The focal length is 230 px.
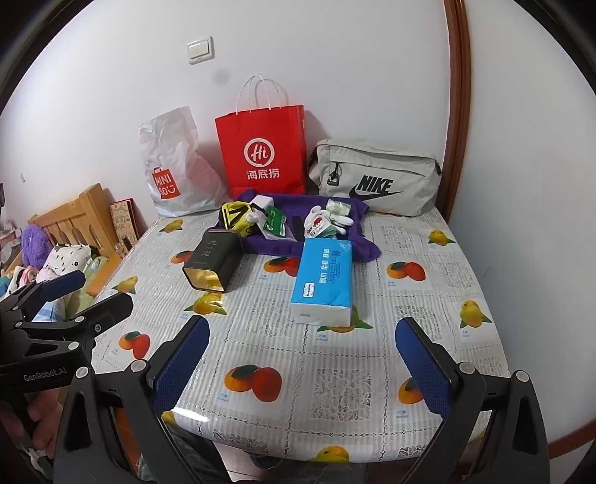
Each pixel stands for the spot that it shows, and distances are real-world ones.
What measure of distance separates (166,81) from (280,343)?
2.805ft

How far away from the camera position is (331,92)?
1.816ft

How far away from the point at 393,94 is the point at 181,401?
88.2 cm

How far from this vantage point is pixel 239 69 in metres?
0.508

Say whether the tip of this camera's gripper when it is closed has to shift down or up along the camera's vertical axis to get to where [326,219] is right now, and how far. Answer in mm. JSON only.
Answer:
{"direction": "up", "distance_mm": 109}

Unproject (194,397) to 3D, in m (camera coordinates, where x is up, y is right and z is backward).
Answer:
(-0.210, -0.157, -0.257)

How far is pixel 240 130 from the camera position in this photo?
53.5 cm

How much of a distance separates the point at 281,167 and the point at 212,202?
0.758 feet

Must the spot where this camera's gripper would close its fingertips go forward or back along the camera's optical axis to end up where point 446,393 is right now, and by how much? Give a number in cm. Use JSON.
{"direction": "back", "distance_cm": 7.0}

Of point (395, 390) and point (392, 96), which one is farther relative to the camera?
point (392, 96)

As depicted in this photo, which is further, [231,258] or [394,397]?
[231,258]

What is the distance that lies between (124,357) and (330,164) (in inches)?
25.85

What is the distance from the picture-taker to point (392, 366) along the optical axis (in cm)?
28.6

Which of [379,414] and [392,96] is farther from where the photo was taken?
[392,96]

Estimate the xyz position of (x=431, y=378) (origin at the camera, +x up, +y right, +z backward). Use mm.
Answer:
(-50, 51, -71)

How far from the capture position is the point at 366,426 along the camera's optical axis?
22.4cm

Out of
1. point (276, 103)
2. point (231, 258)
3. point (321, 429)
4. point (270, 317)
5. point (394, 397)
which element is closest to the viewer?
point (321, 429)

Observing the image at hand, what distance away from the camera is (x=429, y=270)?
426 mm

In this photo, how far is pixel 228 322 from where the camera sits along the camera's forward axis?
36.3cm

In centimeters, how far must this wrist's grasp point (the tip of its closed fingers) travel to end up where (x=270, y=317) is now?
25.6

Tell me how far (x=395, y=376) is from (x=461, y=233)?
60.7cm

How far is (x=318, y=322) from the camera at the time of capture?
348 mm

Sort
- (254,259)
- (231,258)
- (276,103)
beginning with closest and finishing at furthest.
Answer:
(231,258) → (254,259) → (276,103)

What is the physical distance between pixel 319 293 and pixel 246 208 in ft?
1.077

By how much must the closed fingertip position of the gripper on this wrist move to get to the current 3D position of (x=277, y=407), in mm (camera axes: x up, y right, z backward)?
(-168, -35, -125)

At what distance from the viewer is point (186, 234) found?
57.1 centimetres

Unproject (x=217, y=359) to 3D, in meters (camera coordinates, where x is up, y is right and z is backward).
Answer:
(-0.163, -0.131, -0.309)
